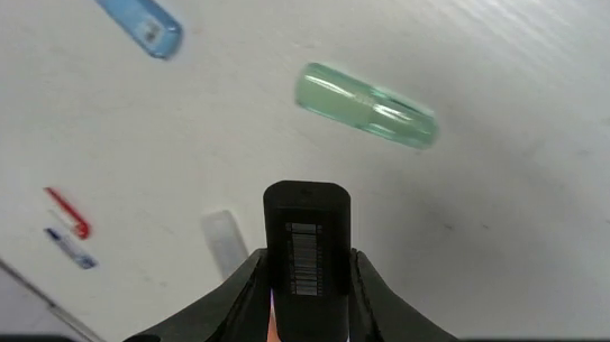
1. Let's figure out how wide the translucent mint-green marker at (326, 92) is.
2.5 centimeters
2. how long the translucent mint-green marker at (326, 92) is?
8.8 centimeters
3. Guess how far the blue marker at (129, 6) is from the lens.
27.0 centimeters
